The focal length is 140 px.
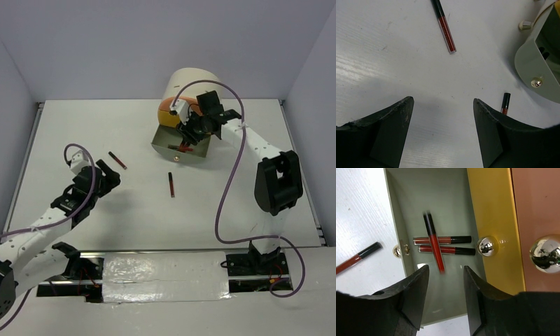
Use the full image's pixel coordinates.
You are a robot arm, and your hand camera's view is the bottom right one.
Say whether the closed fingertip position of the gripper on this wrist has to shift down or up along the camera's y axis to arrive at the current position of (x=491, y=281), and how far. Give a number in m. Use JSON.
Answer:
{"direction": "down", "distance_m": 0.020}

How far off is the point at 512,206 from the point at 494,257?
63mm

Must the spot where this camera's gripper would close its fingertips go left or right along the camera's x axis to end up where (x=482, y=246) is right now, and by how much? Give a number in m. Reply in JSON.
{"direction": "right", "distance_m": 0.039}

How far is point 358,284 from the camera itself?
0.25 m

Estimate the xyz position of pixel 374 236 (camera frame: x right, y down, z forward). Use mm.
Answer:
(-139, -27, 249)

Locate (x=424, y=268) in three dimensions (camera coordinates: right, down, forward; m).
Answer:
(-0.026, 0.017, 0.132)

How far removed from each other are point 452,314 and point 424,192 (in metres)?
0.19

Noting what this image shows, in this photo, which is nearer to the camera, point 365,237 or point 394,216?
point 394,216

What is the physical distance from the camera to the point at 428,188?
0.20 m

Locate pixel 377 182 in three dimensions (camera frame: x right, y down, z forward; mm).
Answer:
(-130, -121, 238)

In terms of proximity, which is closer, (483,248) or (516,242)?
(516,242)

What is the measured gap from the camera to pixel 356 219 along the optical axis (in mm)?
240

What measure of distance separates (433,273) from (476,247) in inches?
3.69

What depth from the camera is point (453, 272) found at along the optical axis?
260mm

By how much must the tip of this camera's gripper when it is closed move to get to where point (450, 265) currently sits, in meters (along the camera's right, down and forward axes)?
(0.004, 0.008, 0.113)

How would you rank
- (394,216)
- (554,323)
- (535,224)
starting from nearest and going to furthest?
1. (554,323)
2. (535,224)
3. (394,216)

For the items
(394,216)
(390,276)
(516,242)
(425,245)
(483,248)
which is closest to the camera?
(516,242)

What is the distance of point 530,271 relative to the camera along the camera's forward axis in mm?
108

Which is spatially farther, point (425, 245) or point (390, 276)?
point (390, 276)

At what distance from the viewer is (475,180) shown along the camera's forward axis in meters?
0.16

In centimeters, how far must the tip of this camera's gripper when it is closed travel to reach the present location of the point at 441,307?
9.4

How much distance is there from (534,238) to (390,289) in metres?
0.10

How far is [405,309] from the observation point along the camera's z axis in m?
0.08

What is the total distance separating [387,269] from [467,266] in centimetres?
18.2

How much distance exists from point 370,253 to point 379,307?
0.747ft

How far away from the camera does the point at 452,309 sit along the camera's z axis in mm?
208

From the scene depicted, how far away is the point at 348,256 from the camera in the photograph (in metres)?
0.24
